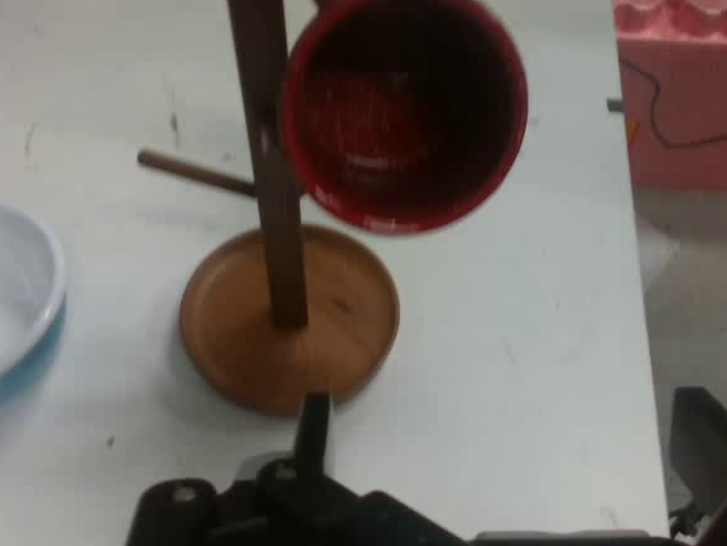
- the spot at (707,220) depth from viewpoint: 1331 mm
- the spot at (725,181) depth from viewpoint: 1338 mm
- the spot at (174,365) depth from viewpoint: 516 mm
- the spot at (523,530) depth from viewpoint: 453 mm
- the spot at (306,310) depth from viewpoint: 501 mm
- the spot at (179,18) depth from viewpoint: 732 mm
